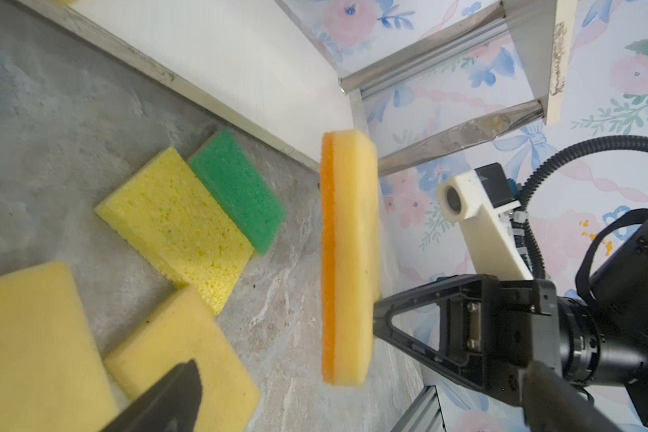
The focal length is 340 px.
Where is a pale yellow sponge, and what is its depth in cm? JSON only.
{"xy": [163, 211], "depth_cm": 26.9}
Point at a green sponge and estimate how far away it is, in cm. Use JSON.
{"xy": [223, 168], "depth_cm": 33.5}
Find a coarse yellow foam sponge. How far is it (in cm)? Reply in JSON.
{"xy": [349, 153], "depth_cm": 16.6}
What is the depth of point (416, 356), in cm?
21.0
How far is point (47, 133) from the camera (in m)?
0.224
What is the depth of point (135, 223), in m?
0.245
